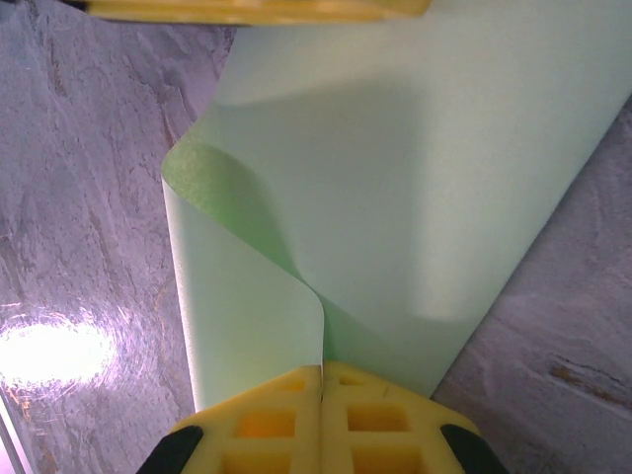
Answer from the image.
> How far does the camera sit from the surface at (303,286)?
100 millimeters
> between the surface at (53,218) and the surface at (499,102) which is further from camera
the surface at (53,218)
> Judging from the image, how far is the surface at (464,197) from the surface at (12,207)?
236 millimeters
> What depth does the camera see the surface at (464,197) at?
78 millimeters
